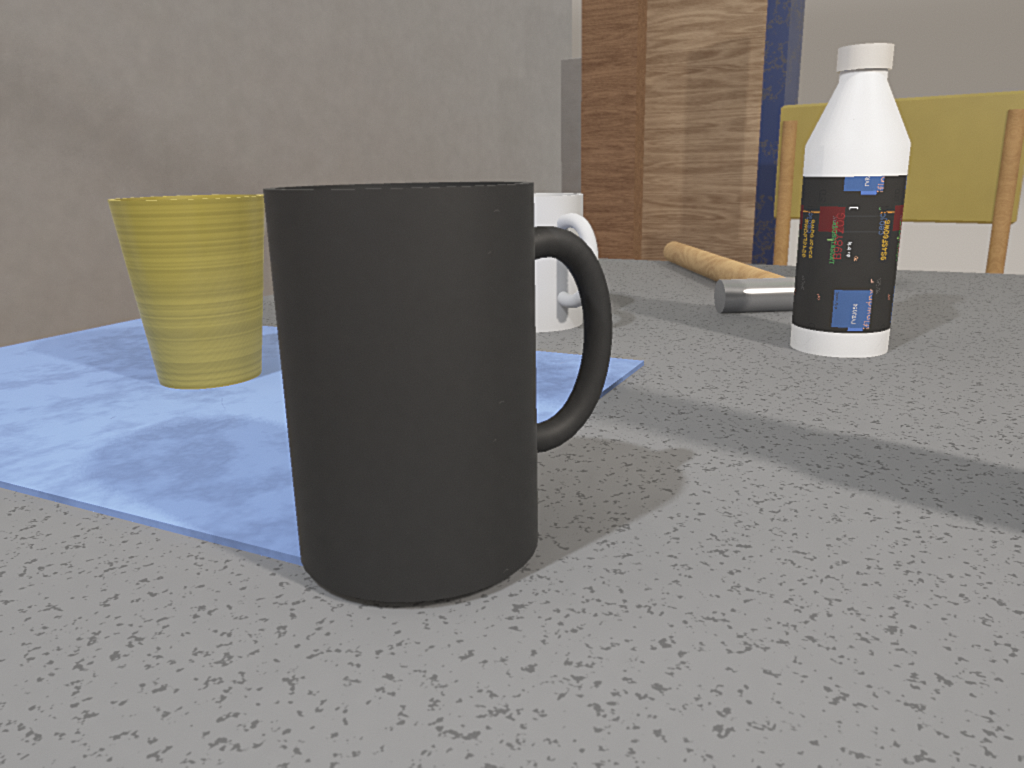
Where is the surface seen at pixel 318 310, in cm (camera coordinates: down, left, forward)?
(-1.8, 4.8, 19.6)

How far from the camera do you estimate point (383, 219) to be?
185 millimetres

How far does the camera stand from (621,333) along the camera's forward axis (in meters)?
0.559

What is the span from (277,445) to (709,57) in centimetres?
249.6

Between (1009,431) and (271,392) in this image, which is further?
(271,392)

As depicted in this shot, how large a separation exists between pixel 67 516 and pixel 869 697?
0.852ft

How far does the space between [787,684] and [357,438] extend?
0.391 ft

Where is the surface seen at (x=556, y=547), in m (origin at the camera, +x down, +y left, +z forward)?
(0.052, -0.014, 0.248)

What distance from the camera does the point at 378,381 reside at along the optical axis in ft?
0.644

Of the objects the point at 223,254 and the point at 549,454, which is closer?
the point at 549,454

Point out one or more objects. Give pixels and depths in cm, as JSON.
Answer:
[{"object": "hammer", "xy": [735, 291], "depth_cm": 61.0}, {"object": "bottle", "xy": [851, 213], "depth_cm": 45.6}]

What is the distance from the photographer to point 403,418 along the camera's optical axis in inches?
7.83

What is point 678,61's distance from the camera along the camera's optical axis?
2.524m

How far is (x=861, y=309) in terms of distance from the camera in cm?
46.9

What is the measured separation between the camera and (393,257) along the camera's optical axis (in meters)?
0.188

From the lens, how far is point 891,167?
44.8 cm

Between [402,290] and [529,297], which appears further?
[529,297]

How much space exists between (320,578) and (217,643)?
0.032 m
